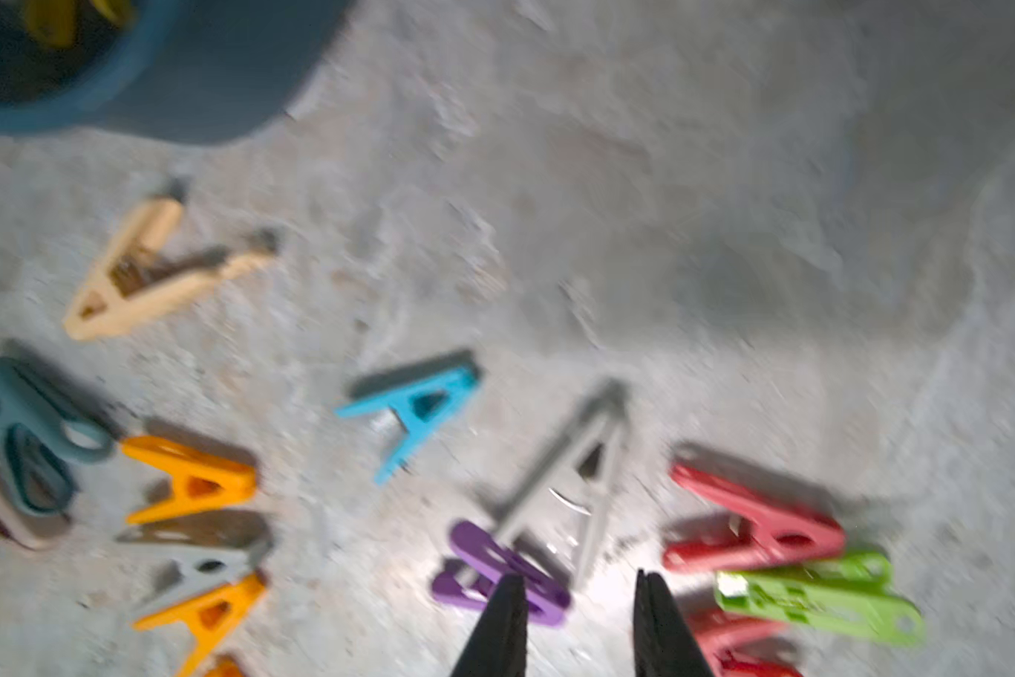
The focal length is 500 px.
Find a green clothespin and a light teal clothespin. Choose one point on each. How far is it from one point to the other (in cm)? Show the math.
Green clothespin: at (828, 594), depth ≈ 14.9 cm
Light teal clothespin: at (427, 400), depth ≈ 17.4 cm
Difference across the image ≈ 13.5 cm
Depth difference = 17.4 - 14.9 = 2.5 cm
Distance = √(difference across the image² + depth difference²) = √(13.5² + 2.5²) = 13.7 cm
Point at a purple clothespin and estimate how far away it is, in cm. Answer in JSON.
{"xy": [471, 542], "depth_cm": 16.5}
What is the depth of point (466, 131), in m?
0.170
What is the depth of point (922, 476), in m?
0.164
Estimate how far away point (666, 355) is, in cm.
16.9
